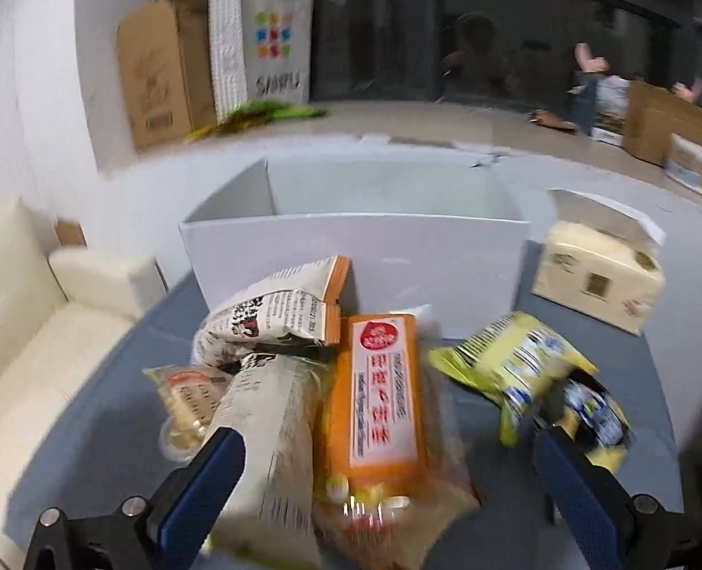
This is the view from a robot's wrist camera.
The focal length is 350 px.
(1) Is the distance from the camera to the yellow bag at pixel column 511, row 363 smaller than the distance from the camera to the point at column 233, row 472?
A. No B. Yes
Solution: A.
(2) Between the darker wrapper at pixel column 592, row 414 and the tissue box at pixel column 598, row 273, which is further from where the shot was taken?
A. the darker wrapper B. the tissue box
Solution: B.
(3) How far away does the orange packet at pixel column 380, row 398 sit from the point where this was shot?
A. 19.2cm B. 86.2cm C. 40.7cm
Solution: A.
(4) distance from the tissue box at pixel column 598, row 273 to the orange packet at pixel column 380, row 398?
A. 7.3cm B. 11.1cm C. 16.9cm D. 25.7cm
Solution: D.
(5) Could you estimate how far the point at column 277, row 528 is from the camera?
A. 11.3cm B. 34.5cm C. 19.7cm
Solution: A.
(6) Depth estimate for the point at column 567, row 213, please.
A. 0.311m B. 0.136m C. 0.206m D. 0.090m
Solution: A.
